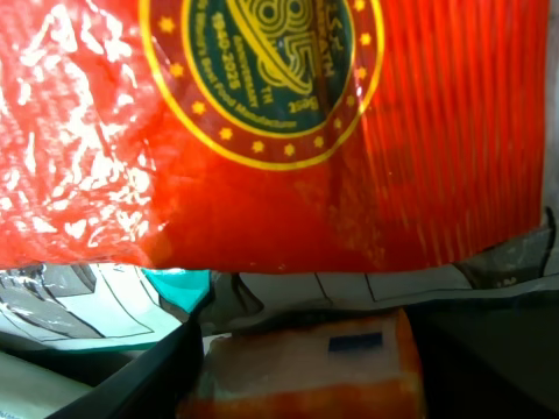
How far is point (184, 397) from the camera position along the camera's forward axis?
8.1 cm

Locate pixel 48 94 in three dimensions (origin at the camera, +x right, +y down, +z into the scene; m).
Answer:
(-0.026, -0.013, 0.045)

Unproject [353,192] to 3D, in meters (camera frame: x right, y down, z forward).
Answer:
(0.010, -0.002, 0.049)

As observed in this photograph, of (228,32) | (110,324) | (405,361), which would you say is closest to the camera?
(228,32)

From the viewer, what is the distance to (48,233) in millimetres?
53

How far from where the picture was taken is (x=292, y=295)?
0.259 feet

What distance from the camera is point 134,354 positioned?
105mm

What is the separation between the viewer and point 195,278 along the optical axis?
0.258 feet

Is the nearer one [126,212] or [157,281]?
[126,212]

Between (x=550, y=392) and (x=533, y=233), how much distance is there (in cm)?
4.7

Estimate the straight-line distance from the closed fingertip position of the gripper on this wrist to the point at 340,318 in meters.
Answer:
0.017

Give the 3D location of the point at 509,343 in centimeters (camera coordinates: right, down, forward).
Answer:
(5.3, 3.1, 8.2)

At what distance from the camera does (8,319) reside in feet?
0.340

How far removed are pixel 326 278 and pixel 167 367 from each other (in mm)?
38

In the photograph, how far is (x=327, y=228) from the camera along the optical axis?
4.8 cm

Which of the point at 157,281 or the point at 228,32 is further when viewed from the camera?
the point at 157,281

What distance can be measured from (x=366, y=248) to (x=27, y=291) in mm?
85

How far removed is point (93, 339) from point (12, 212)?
0.201 feet

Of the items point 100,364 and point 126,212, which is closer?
point 126,212

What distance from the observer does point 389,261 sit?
5.3 cm

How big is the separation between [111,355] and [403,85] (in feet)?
0.337

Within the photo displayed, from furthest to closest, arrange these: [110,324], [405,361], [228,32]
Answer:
[110,324] → [405,361] → [228,32]

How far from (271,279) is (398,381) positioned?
30mm

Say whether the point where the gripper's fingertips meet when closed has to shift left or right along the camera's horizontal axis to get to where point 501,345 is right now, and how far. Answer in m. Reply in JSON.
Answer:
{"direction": "right", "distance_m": 0.044}

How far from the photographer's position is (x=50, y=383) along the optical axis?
107mm

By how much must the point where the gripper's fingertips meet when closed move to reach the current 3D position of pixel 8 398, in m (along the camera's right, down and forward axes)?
(-0.076, 0.015, 0.008)
